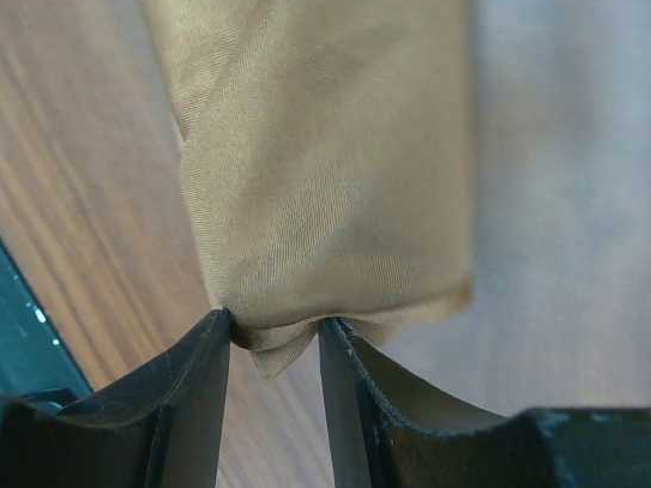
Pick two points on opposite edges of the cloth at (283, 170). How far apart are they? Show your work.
True size ~ 9.2 cm
Endpoints: (181, 172), (471, 167)
Apparent size = sqrt((471 - 181)**2 + (172 - 167)**2) = 290 px
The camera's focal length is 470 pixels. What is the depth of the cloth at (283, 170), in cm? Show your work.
Depth = focal length * true size / apparent size = 470 * 9.2 / 290 = 14.9 cm
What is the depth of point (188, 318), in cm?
20.4
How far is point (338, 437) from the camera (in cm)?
10.6
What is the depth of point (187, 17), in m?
0.142
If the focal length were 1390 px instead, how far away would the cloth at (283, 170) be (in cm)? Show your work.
Depth = focal length * true size / apparent size = 1390 * 9.2 / 290 = 44.1 cm
